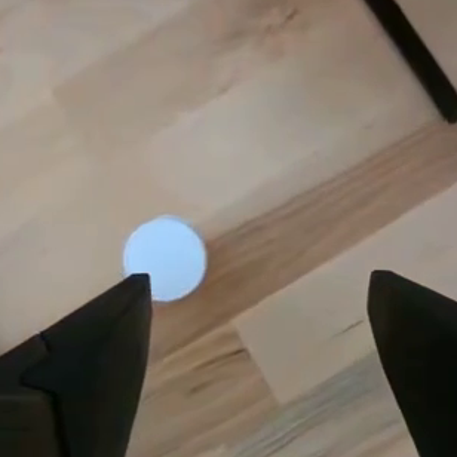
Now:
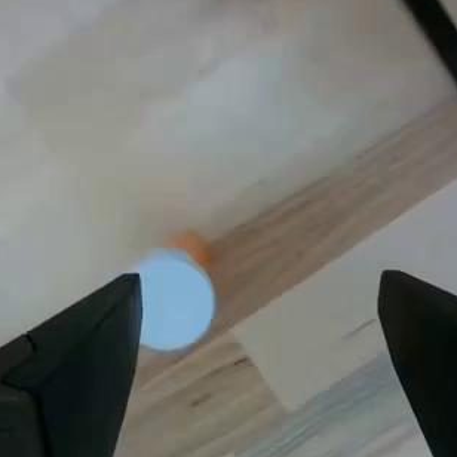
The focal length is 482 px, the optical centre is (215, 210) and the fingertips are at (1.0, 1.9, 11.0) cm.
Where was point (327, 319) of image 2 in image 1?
[320, 316]
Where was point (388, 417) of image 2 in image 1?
[377, 418]
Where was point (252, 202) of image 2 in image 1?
[256, 203]
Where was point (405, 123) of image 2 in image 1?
[393, 143]
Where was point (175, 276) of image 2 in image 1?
[172, 237]
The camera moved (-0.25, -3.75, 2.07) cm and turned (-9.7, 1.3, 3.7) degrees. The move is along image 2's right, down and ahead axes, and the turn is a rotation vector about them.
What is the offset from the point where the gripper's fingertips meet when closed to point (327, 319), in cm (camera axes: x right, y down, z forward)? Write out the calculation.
Same point in image 1: (320, 316)
Lens distortion: small
Without the rotation = (320, 316) rotated by (9.7, -1.3, -3.7) degrees = (310, 226)
Shift in y = 226 - 319 = -93 px
Pixels from centre = 226 - 210 = 16 px
Depth = (focal length * move down - pixels from centre * move ahead) / shift = (482 * (-3.75) - 16 * 2.07) / (-93) = (-1807.5 - 33.12) / (-93) = -1840.62 / (-93) = 19.8 cm
Right of the camera = (x - centre x) * depth / focal length = (327 - 215) * 19.8 / 482 = 4.6 cm
Down from the camera = (y - centre y) * depth / focal length = (319 - 210) * 19.8 / 482 = 4.5 cm
Offset = (right, down, depth) - fingertips = (4.6, 4.5, 19.8) - (1.0, 1.9, 11.0) = (3.6, 2.6, 8.8) cm
If I closed now, would that point be between the fingertips? no
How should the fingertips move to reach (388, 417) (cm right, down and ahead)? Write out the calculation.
Same point in image 1: (377, 418)
Lens distortion: small
Without the rotation = (377, 418) rotated by (9.7, -1.3, -3.7) degrees = (366, 316)
Shift in y = 316 - 417 = -101 px
Pixels from centre = 316 - 210 = 106 px
Depth = (focal length * move down - pixels from centre * move ahead) / shift = (482 * (-3.75) - 106 * 2.07) / (-101) = (-1807.5 - 219.42) / (-101) = -2026.92 / (-101) = 20.1 cm
Right of the camera = (x - centre x) * depth / focal length = (388 - 215) * 20.1 / 482 = 7.2 cm
Down from the camera = (y - centre y) * depth / focal length = (417 - 210) * 20.1 / 482 = 8.6 cm
Offset = (right, down, depth) - fingertips = (7.2, 8.6, 20.1) - (1.0, 1.9, 11.0) = (6.2, 6.7, 9.1) cm
If I closed now, would that point be between the fingertips? no
